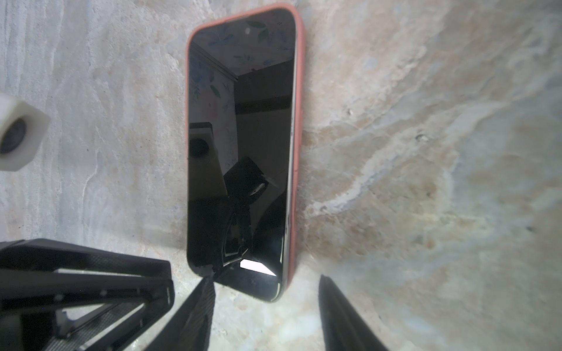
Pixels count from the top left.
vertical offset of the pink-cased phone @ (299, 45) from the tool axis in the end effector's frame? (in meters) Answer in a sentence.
Move the gripper 0.098 m up.

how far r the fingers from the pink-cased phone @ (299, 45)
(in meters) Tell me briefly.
approx 0.114 m

